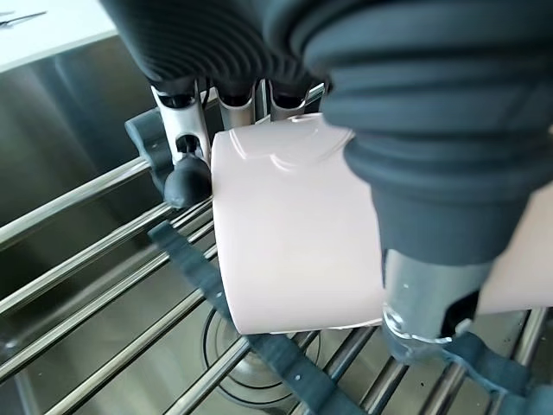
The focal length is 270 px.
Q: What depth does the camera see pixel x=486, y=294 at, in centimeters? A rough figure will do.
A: around 8 centimeters
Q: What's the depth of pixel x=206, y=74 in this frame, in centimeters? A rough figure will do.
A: around 7 centimeters
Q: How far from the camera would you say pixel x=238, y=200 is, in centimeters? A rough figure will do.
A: around 8 centimeters
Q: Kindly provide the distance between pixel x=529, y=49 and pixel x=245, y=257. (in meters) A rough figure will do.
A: around 0.07 meters
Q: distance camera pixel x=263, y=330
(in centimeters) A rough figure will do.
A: around 10 centimeters
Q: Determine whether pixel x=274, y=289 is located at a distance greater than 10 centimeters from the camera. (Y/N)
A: N
